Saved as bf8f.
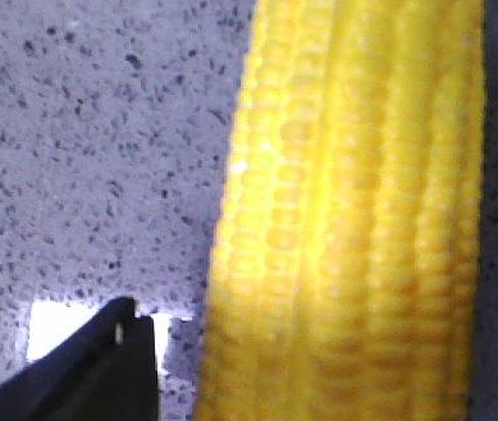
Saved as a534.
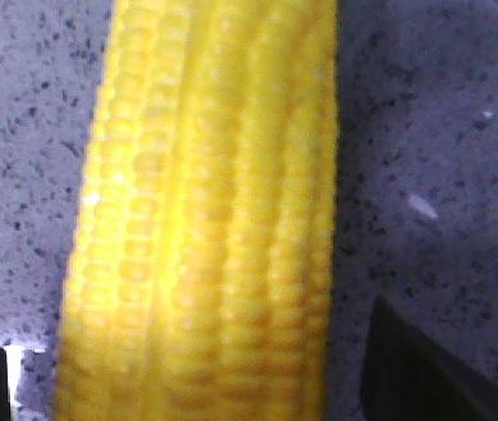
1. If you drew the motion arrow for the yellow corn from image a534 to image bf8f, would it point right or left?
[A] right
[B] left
[A] right
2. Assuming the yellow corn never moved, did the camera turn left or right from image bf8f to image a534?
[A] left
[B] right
[B] right
